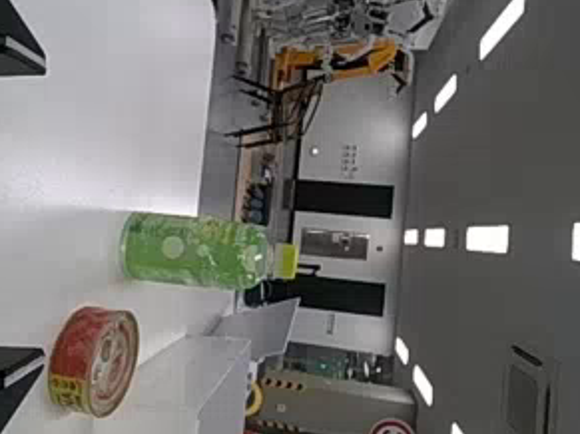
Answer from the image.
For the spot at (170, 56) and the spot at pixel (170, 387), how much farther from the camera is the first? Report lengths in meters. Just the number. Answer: 0.08
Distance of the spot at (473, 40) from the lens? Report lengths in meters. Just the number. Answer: 6.54
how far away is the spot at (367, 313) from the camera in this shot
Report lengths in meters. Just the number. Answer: 10.94
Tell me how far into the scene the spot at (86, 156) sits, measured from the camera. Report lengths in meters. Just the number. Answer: 0.30
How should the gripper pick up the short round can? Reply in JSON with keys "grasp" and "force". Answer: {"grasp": "around its sides", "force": "firm but gentle"}
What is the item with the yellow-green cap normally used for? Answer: Holding a drink
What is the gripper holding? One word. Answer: Nothing
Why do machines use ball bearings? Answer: They reduce friction between moving parts so shafts can turn smoothly.
